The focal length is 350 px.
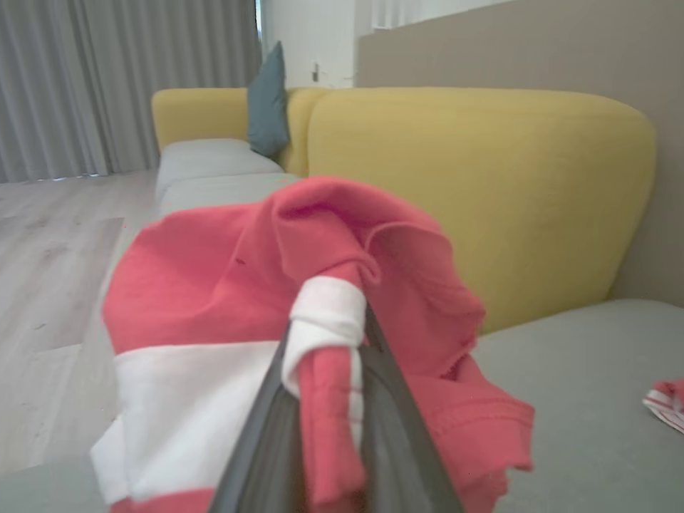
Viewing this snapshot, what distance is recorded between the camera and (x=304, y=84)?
7.674ft

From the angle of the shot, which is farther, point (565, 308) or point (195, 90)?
point (195, 90)

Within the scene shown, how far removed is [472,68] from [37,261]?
6.182 feet

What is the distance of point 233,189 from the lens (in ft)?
3.887

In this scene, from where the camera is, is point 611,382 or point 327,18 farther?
point 327,18

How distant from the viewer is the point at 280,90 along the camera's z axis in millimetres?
1631

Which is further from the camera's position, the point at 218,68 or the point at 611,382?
the point at 218,68

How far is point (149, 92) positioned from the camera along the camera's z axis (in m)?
2.984

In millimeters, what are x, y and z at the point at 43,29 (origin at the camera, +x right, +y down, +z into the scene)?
(-2269, -1737, 2524)

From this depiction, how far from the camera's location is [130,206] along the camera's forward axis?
219.2 centimetres

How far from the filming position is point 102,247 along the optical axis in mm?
1615

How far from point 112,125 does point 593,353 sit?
143.14 inches

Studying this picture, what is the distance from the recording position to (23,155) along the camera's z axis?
9.023ft

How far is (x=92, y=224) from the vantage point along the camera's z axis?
1894 mm

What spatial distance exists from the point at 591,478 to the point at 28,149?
388.9cm

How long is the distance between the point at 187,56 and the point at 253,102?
176.8 centimetres

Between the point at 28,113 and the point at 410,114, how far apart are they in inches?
131.48

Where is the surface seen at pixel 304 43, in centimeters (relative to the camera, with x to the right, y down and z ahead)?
(-23.7, -134.9, 222.9)

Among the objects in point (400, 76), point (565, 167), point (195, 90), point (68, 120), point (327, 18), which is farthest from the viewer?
point (68, 120)

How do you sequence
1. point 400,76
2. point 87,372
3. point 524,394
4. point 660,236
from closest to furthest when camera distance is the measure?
point 524,394, point 660,236, point 87,372, point 400,76

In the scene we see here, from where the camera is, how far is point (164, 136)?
2.437 metres

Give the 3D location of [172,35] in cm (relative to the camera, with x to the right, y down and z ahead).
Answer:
(-142.9, -187.3, 291.6)

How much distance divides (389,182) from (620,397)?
0.683 metres
